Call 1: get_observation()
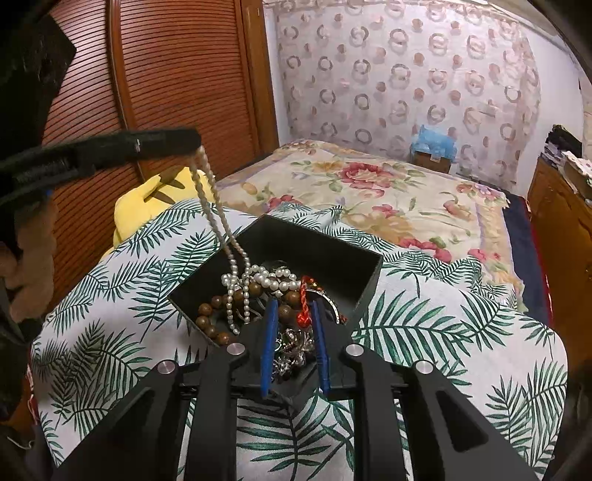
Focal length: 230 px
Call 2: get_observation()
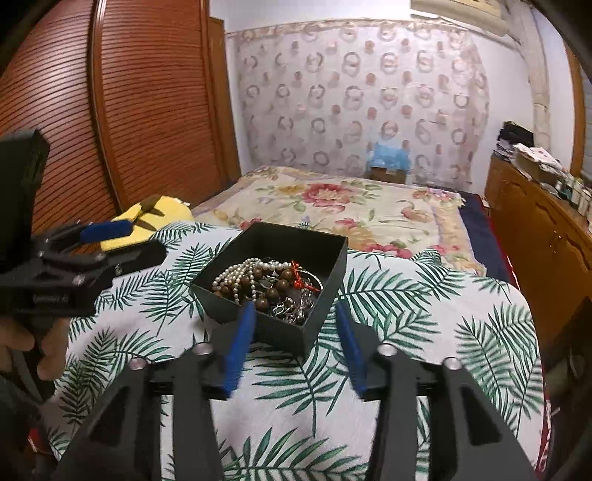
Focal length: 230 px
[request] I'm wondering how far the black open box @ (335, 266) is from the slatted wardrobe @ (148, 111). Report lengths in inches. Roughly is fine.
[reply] 42
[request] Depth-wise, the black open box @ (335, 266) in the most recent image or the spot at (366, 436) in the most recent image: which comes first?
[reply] spot at (366, 436) in the most recent image
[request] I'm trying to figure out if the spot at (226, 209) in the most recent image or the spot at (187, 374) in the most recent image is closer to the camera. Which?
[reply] spot at (187, 374) in the most recent image
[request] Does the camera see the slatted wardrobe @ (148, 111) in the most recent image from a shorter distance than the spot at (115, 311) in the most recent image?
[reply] No.
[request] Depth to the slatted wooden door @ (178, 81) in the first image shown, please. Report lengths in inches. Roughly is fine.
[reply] 26
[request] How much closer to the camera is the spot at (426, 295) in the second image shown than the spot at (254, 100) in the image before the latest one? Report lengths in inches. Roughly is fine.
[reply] 33
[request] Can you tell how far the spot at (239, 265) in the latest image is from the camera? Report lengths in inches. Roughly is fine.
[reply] 11
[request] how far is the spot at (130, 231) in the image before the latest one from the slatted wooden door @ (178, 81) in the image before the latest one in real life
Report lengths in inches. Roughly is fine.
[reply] 27
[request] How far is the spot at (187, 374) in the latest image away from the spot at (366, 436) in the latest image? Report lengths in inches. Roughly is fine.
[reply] 6
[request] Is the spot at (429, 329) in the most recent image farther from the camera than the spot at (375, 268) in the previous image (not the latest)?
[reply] Yes.
